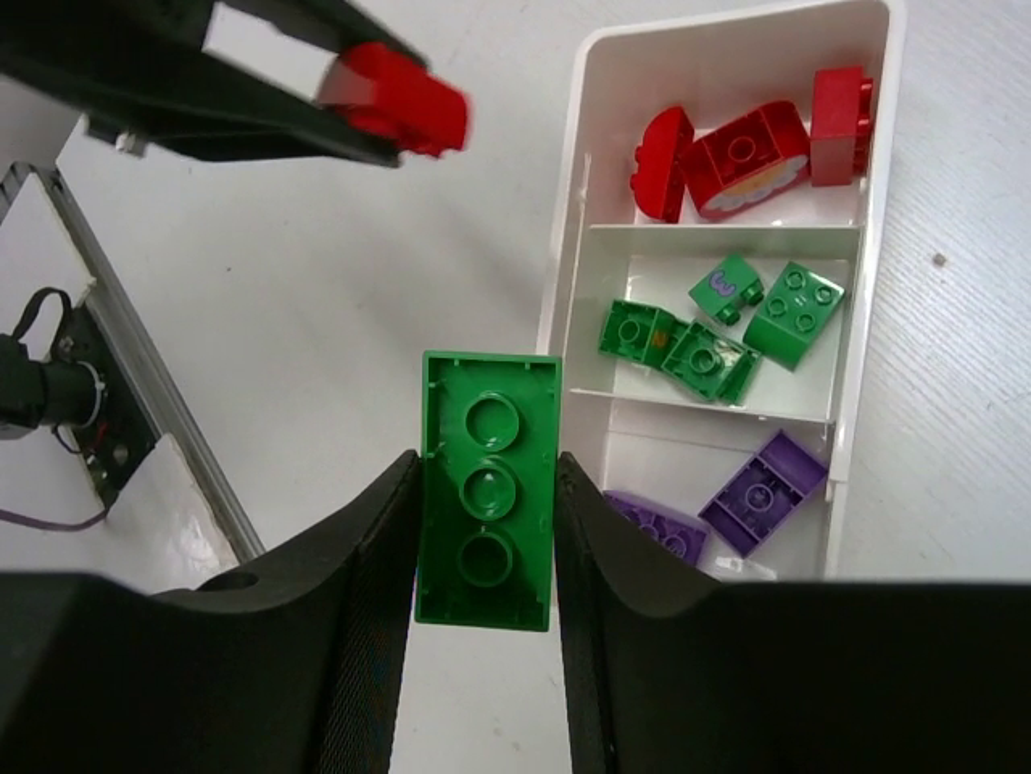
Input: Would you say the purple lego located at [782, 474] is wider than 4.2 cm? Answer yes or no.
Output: No
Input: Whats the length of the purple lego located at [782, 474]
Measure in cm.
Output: Around 6.0 cm
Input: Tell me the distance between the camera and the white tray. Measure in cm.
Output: Around 38.0 cm
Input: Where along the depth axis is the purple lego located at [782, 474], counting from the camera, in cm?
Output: Around 30.5 cm
